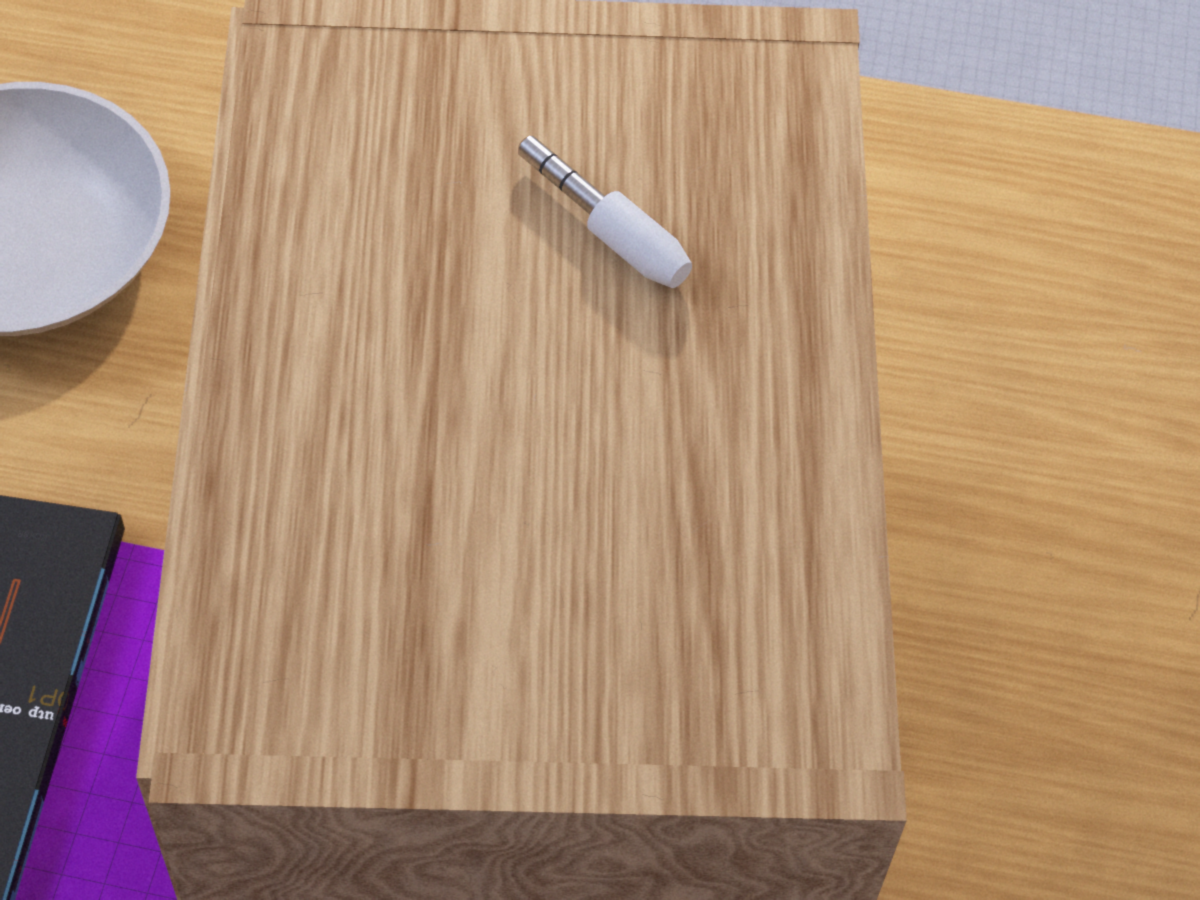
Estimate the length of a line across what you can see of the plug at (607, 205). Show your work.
Actual span ~ 1.2 cm
Endpoints: (588, 228), (618, 192)
Span in the image = sqrt((618 - 588)**2 + (228 - 192)**2) = 47 px
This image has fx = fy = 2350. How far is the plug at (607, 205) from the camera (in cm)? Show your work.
Distance from the camera = focal length * actual span / span in the image = 2350 * 1.2 / 47 = 60.0 cm
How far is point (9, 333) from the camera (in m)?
0.820
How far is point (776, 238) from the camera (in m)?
0.607
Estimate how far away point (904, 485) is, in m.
0.830
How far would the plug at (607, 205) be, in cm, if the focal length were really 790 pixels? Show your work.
Distance from the camera = focal length * actual span / span in the image = 790 * 1.2 / 47 = 20.2 cm
